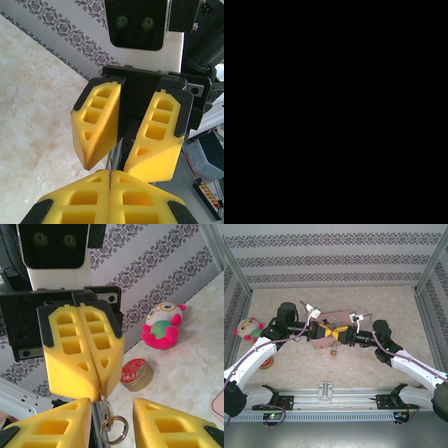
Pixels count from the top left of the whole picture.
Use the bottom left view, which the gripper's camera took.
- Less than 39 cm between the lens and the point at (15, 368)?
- No
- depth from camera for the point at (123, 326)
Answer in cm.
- 75.0 cm
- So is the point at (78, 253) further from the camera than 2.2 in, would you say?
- Yes
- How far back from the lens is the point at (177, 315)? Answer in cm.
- 57.0 cm
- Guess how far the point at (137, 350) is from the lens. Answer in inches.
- 26.5 in
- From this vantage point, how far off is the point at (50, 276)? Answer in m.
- 0.143 m
